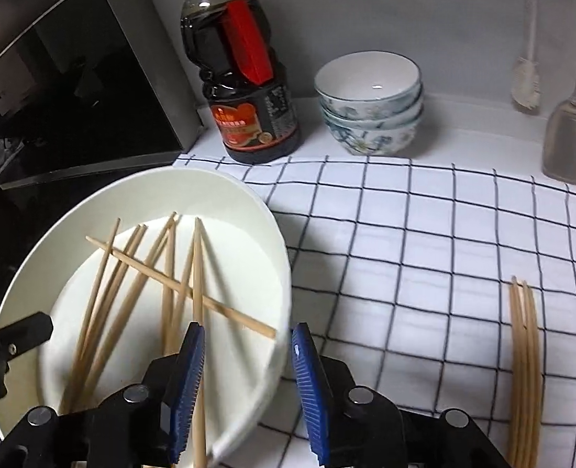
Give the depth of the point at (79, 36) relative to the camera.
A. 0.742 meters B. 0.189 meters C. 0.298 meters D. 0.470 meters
C
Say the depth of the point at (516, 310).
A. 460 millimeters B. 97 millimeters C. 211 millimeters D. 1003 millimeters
C
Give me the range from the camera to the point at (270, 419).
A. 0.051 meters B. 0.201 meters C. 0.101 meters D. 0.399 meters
B
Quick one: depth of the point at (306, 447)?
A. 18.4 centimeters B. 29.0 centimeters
A
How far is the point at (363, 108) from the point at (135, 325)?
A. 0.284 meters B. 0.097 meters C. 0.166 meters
A
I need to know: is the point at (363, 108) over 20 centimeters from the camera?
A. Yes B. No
A
